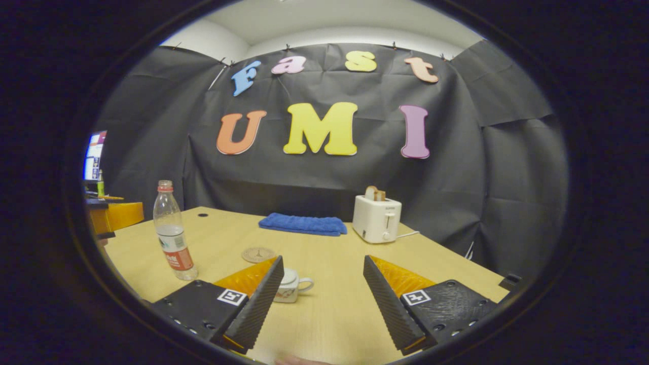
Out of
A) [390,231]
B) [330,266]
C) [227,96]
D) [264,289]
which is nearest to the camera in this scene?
[264,289]

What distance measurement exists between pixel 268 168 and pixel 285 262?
565 millimetres

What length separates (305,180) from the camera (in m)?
0.764

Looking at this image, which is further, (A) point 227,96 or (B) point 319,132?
(A) point 227,96

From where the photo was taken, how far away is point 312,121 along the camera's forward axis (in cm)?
76.6

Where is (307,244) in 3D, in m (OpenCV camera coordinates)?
(-0.063, 0.213, 0.494)

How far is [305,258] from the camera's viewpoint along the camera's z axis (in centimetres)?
39.6

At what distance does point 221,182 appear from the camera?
811mm

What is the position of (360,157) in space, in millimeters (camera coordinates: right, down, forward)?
(156, -155, 726)

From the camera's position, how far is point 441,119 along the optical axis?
61.6cm

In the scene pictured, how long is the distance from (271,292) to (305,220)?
62.8 cm

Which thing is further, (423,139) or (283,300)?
(423,139)

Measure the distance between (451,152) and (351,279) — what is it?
0.769m

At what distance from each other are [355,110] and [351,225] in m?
0.641

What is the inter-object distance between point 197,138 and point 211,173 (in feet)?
1.165

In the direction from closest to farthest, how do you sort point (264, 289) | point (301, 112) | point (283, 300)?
point (264, 289), point (283, 300), point (301, 112)

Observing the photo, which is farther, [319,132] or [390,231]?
[319,132]

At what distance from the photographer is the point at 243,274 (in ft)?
0.318

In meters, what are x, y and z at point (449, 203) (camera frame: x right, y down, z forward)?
(0.606, 0.093, 0.628)

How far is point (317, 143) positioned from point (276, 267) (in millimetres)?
717

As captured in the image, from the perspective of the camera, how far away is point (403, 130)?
2.194 feet

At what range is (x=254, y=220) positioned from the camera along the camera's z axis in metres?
0.699

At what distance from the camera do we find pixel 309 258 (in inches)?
15.63
